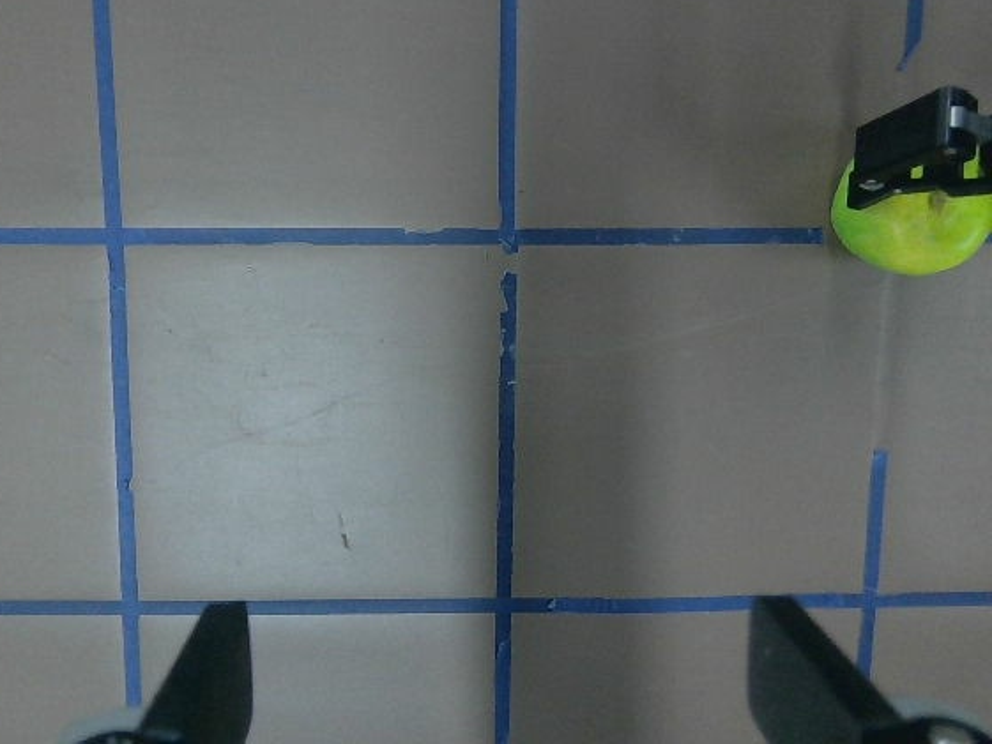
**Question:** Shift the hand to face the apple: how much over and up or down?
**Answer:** 9.7 inches to the right; 2.9 inches up

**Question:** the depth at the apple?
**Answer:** 17.3 inches

